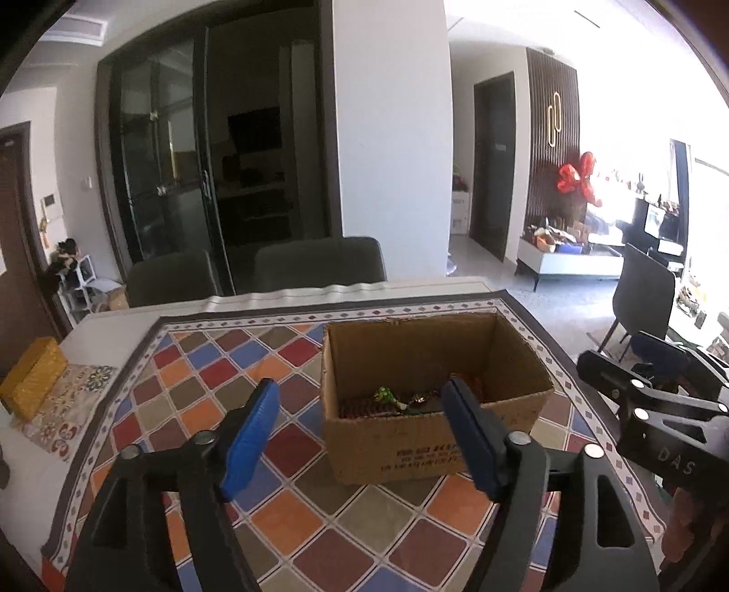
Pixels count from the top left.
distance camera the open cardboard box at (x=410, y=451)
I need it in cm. 24.6
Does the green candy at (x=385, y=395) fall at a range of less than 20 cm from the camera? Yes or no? No
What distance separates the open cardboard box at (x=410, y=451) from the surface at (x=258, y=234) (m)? 3.394
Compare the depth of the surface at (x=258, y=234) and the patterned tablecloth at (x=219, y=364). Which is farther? surface at (x=258, y=234)
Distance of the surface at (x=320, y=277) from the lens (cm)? 77.1
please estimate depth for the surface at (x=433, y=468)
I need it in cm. 27.7
